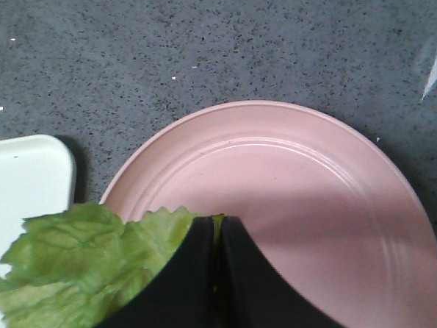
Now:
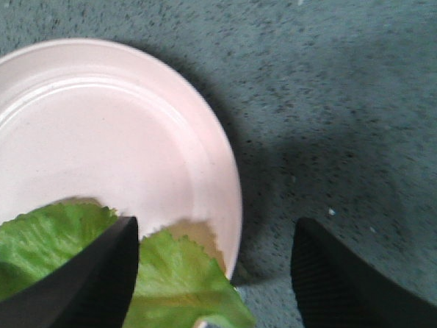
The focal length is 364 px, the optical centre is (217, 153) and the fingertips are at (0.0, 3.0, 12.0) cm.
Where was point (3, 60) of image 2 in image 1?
[196, 114]
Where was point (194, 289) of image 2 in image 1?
out of view
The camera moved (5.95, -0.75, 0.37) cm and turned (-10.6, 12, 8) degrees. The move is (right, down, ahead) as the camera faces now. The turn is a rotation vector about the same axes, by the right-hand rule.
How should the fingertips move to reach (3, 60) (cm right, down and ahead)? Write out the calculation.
Match in image 1: (196, 114)
Lens distortion: small
Without the rotation = (196, 114) rotated by (10.6, -12, -8) degrees = (104, 50)
Shift in x = 104 - 3 = 101 px
Pixels from centre = 104 - 217 = -113 px
Depth = (focal length × move right - pixels from centre × move ahead) / shift = (364 × 5.95 - (-113) × 0.37) / 101 = (2165.8 - (-41.81)) / 101 = 2207.61 / 101 = 21.9 cm
Right of the camera = (x - centre x) × depth / focal length = (3 - 217) × 21.9 / 364 = -12.9 cm
Down from the camera = (y - centre y) × depth / focal length = (60 - 153) × 21.9 / 364 = -5.6 cm
From the fingertips = (right, down, depth) - fingertips = (-12.9, -5.6, 21.9) - (0.0, 3.0, 12.0) = (-12.9, -8.6, 9.9) cm
If I closed now, would that point be between the fingertips? no
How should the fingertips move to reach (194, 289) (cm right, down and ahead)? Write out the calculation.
Match in image 1: out of view, so can't triangulate
Depth by eye ≈ 19.7 cm
Right of the camera = (x - centre x) × depth / focal length = (194 - 217) × 19.7 / 364 = -1.2 cm
Down from the camera = (y - centre y) × depth / focal length = (289 - 153) × 19.7 / 364 = 7.4 cm
From the fingertips = (right, down, depth) - fingertips = (-1.2, 7.4, 19.7) - (0.0, 3.0, 12.0) = (-1.2, 4.4, 7.7) cm
If I closed now, would that point be between the fingertips? no
